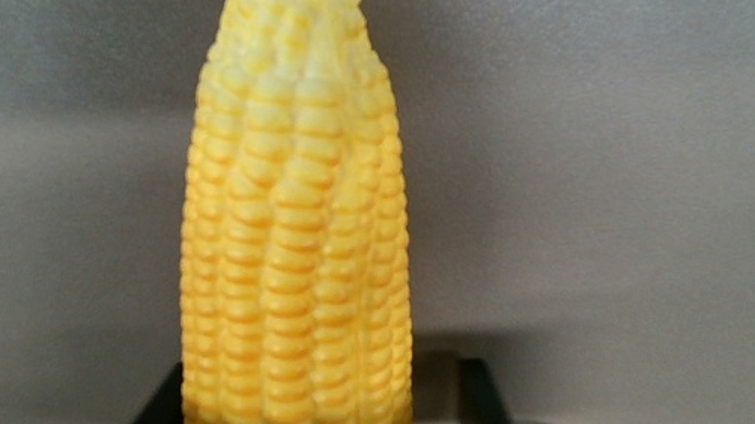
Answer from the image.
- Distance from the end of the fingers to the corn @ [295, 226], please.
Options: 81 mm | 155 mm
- 81 mm
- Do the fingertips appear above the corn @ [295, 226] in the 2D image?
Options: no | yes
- no
